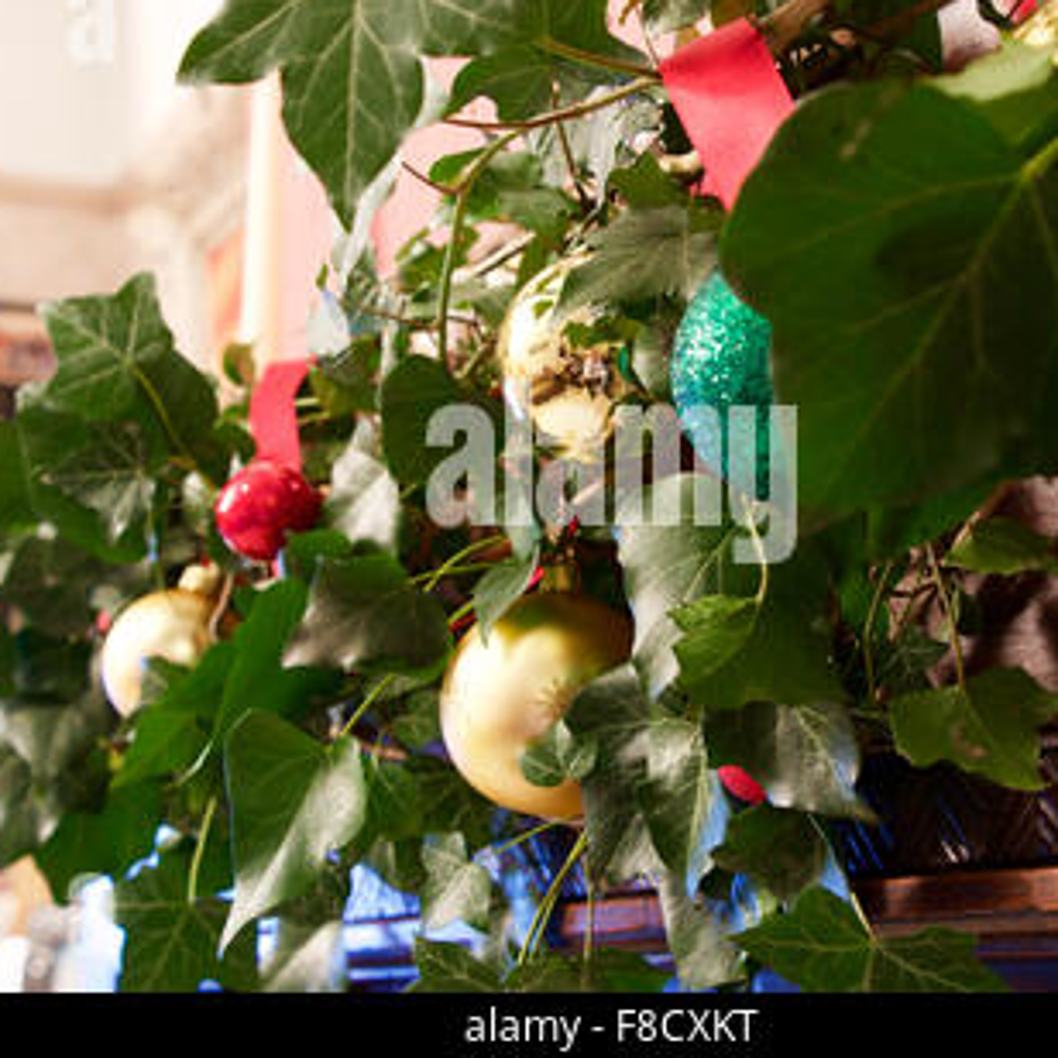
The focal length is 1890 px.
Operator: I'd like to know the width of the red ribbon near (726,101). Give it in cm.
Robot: About 2.9 centimeters.
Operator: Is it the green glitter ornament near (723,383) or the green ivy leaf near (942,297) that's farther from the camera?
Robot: The green glitter ornament.
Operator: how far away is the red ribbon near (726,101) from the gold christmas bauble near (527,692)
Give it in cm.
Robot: About 17.6 centimeters.
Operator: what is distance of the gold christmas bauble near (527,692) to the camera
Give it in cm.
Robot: About 53.5 centimeters.
